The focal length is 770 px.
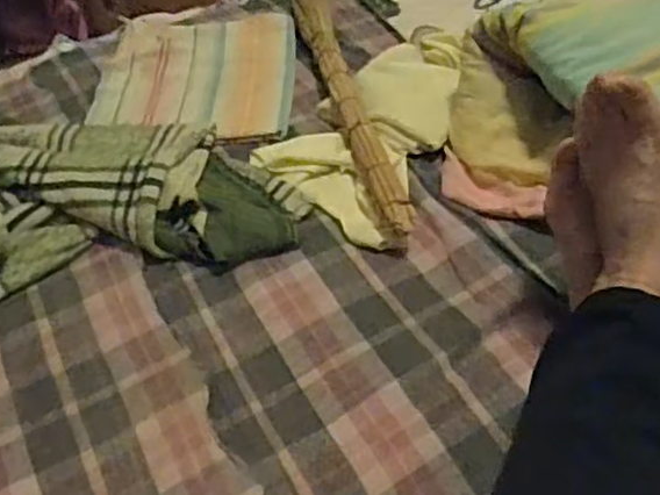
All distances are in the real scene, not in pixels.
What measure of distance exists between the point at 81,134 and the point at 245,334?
13.77 inches

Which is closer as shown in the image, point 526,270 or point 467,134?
point 526,270

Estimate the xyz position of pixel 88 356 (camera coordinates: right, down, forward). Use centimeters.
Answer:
(-22.4, 10.1, 72.9)

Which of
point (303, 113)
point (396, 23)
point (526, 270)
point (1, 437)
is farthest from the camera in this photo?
point (396, 23)

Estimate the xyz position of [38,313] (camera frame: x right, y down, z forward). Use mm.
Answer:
(-285, 64, 770)

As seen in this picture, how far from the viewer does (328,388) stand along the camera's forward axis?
66.9 centimetres

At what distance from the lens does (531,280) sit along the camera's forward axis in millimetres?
737

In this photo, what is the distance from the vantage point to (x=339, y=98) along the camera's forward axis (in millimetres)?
908

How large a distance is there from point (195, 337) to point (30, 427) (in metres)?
0.159

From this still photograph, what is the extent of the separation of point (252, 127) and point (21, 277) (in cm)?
31.9

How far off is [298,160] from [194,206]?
0.453 feet

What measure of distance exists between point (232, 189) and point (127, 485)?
1.053 ft

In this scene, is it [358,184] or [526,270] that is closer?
[526,270]

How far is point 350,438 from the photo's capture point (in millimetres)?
631

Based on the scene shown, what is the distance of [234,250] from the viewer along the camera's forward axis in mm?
780

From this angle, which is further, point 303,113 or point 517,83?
point 303,113

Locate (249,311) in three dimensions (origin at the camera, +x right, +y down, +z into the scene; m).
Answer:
(-0.077, 0.061, 0.741)

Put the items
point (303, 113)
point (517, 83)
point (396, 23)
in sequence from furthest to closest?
point (396, 23) > point (303, 113) > point (517, 83)

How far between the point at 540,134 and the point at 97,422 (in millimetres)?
527

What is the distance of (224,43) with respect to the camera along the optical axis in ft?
3.466

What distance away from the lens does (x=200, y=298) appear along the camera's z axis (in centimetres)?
76.1

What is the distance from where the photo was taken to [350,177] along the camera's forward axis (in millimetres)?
856

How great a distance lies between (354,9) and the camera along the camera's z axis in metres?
1.101
